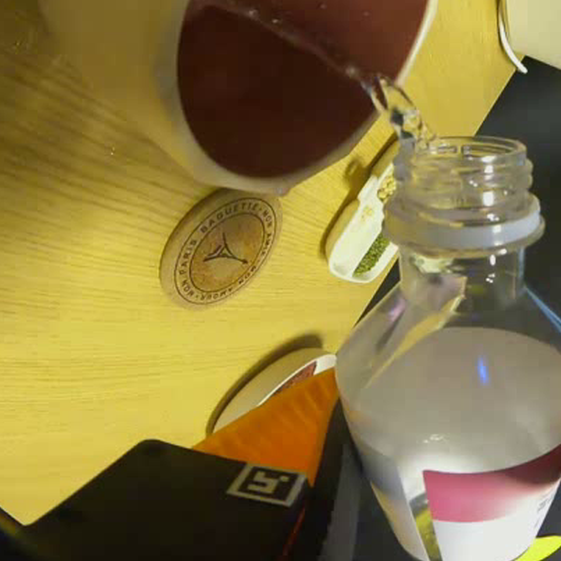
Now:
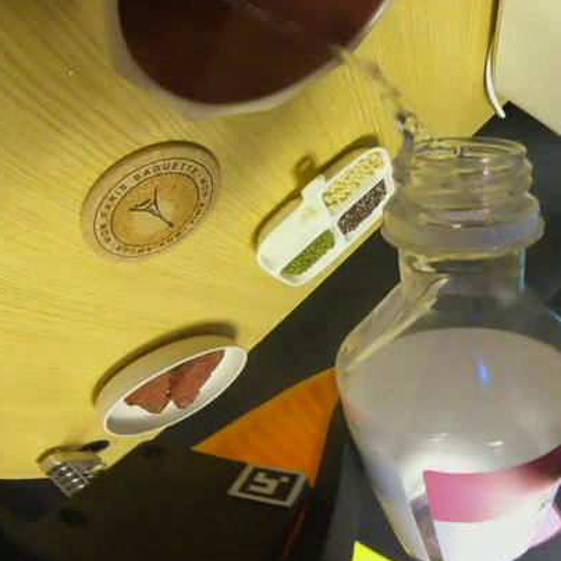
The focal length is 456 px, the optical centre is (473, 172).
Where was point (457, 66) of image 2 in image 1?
[471, 37]
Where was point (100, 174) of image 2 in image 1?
[169, 236]
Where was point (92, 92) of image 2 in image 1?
[138, 165]
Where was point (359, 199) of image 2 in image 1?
hidden
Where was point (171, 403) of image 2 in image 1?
hidden
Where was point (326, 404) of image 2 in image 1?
on the gripper
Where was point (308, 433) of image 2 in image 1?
on the gripper
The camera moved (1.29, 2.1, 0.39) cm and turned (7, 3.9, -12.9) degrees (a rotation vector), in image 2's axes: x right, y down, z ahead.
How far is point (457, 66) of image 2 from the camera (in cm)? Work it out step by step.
In image 1: (471, 37)
Lens distortion: too large to triangulate
Estimated depth: about 45.3 cm
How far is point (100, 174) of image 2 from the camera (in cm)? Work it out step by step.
In image 1: (169, 236)
Lens distortion: too large to triangulate
Estimated depth: about 16.9 cm
